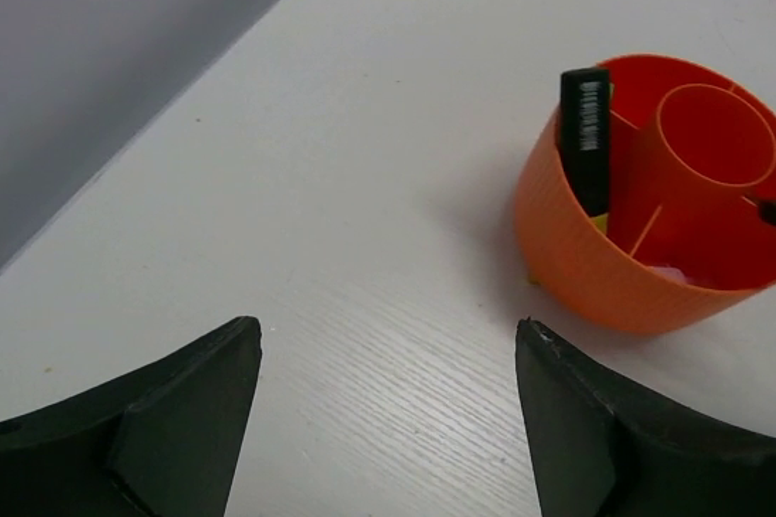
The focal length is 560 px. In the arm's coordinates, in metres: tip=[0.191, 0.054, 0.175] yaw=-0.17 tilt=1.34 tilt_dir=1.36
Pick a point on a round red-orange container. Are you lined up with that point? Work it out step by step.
Round red-orange container: pixel (732, 255)
Going straight down, the gripper lands at: (343, 433)
Error right in the image: about 0.205 m
Error up in the image: about 0.089 m
Image right, in the arm's axes = (cos(yaw), sin(yaw)) = (cos(-0.17), sin(-0.17)) = (0.986, -0.169)
Image up, in the arm's axes = (-sin(yaw), cos(yaw)) = (0.169, 0.986)
Move = error right * image right + error up * image up = 0.205 * (0.986, -0.169) + 0.089 * (0.169, 0.986) = (0.217, 0.053) m
Target = tip + move = (0.191, 0.054) + (0.217, 0.053) = (0.408, 0.107) m
Distance to move = sqrt(0.217^2 + 0.053^2) = 0.223 m
Lined up (within 0.02 m)? 0.223 >= 0.02, so no
